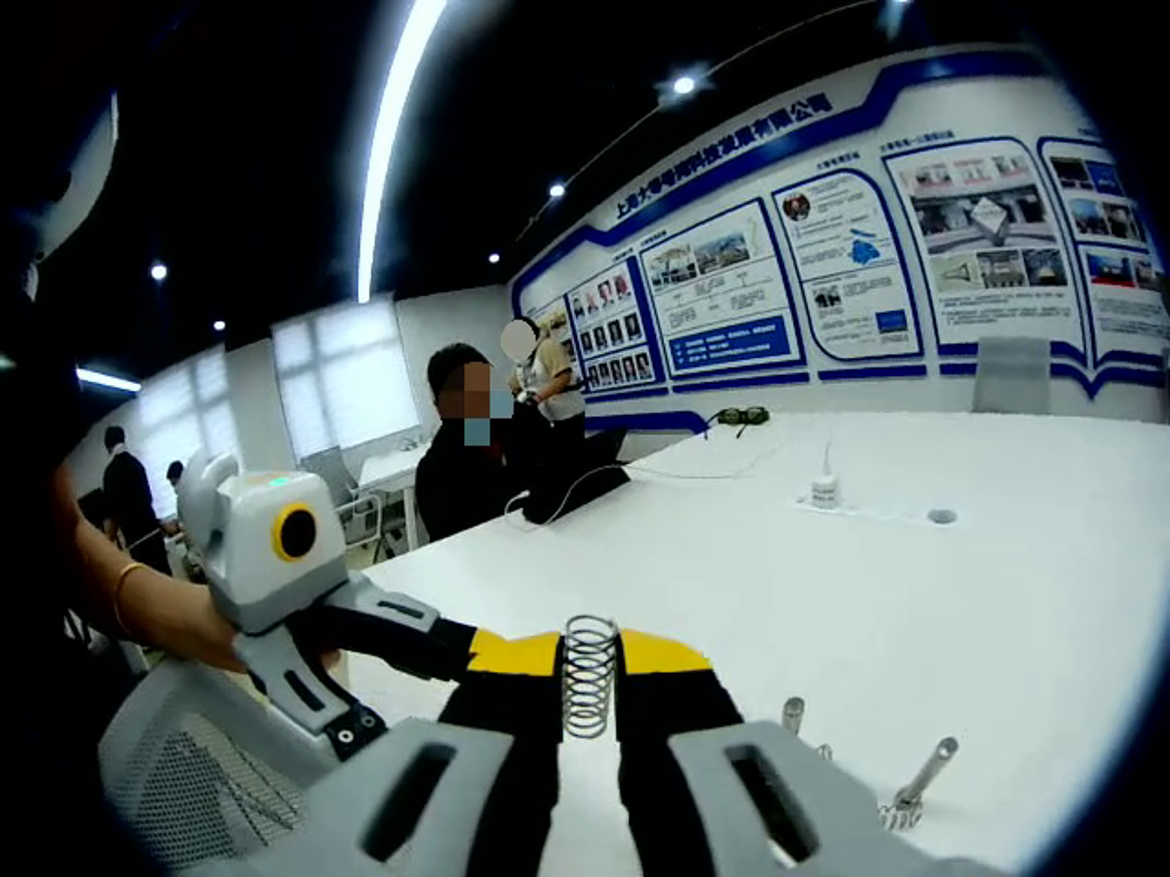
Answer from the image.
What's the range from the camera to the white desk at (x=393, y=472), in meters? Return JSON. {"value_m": 1.876}
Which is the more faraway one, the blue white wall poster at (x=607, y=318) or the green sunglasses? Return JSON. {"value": "blue white wall poster"}
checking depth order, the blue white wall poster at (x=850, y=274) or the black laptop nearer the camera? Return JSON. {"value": "black laptop"}
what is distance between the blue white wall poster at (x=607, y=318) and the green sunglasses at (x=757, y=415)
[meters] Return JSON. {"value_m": 2.592}
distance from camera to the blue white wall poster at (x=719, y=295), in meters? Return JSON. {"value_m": 2.329}
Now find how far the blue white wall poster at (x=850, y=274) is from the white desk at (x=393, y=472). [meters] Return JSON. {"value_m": 2.696}
